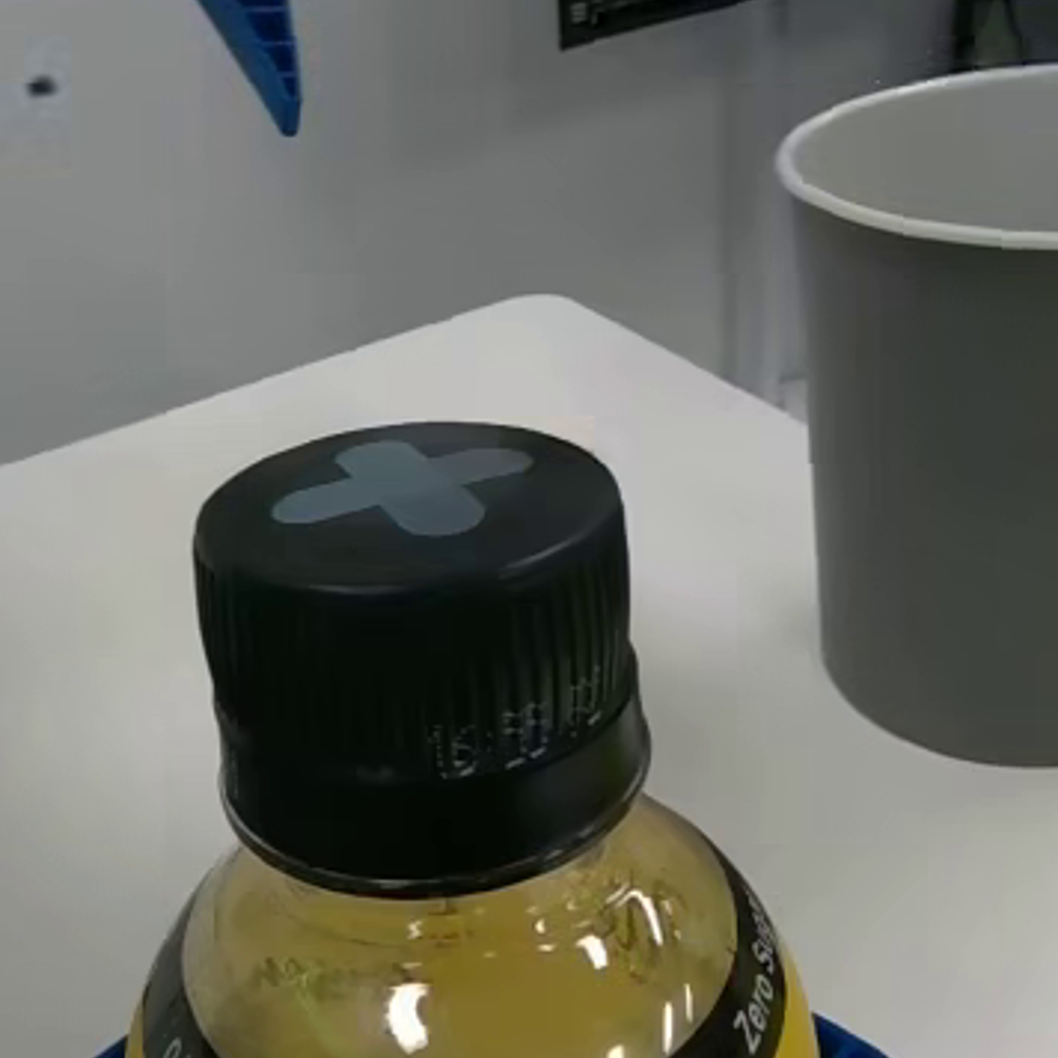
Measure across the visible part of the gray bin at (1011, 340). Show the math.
Real span: about 28.4 cm
Edge pixels: (995, 75), (995, 759)
Span in pixels = 759 - 75 = 684 px
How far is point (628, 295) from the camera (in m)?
2.054
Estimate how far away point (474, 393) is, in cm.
83.1
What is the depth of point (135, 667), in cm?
62.0
